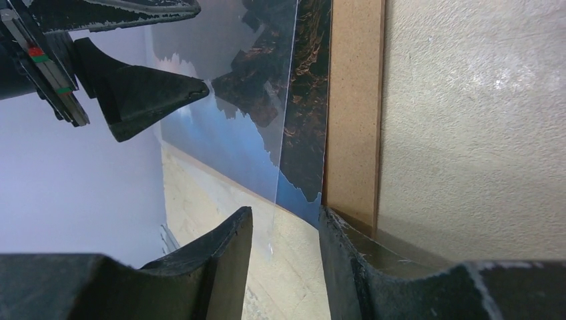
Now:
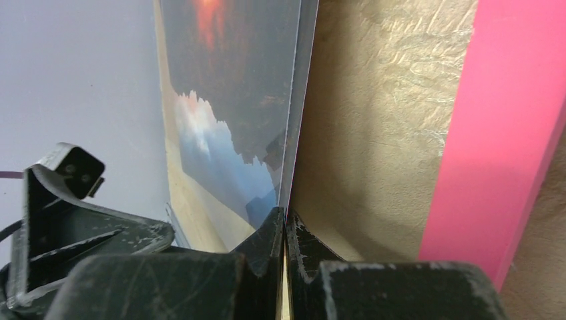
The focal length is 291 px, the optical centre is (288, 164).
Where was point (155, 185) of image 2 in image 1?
[149, 204]
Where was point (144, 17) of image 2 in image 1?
hidden
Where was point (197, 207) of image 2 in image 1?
[203, 219]
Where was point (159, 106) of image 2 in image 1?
hidden
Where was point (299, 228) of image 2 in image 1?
on the gripper
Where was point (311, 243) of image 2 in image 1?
on the gripper
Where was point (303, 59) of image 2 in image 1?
out of view
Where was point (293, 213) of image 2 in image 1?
on the gripper
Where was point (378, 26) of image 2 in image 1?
out of view
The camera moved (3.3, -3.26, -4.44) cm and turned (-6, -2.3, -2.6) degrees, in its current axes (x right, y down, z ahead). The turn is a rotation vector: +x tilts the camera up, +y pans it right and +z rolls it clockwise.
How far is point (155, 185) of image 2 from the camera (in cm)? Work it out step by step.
Match in image 1: (149, 204)
Lens distortion: small
Without the rotation = (149, 204) rotated by (6, 2.3, 2.6) degrees = (163, 167)
Shift in y = 167 - 185 = -18 px
Pixels from centre = 167 - 164 = 3 px
Depth = (focal length * move down - pixels from centre * move ahead) / shift = (291 * (-3.26) - 3 * (-4.44)) / (-18) = (-948.66 - (-13.32)) / (-18) = -935.34 / (-18) = 52.0 cm
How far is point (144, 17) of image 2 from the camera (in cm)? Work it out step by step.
Match in image 1: hidden, so can't triangulate
Depth ~ 39.8 cm
